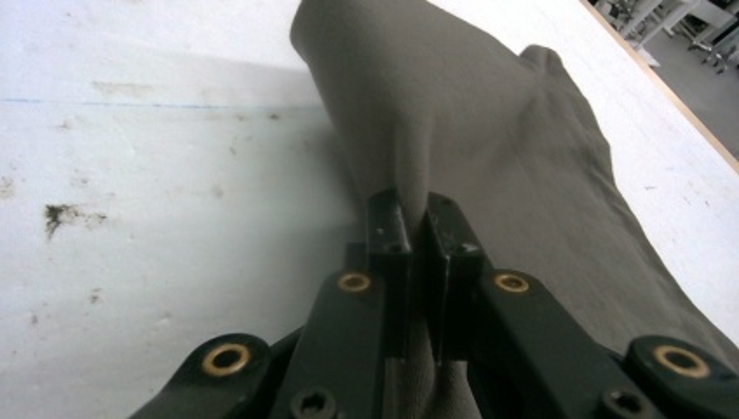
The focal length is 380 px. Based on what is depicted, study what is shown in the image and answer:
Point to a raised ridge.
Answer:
(410,131)

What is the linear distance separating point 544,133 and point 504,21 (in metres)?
0.14

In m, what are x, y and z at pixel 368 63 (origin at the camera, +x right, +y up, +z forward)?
(0.000, 0.037, 0.097)

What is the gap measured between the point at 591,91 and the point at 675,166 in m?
0.09

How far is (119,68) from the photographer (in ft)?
0.43

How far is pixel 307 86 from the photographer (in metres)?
0.17

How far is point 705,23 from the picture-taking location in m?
4.02

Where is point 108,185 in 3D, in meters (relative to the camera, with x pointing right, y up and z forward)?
(-0.075, 0.007, 0.108)

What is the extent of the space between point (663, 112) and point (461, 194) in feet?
1.04

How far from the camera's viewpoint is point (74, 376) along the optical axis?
0.272 feet

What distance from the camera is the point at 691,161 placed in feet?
1.03

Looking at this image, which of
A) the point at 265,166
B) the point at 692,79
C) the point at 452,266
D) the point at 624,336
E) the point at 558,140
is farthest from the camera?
the point at 692,79

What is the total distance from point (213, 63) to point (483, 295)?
137 mm

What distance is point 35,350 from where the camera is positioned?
0.08m

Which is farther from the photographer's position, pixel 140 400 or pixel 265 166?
pixel 265 166

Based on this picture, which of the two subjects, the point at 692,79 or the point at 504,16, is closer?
the point at 504,16

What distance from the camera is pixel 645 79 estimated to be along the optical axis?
0.39 m

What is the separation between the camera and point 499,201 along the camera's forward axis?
0.17 m
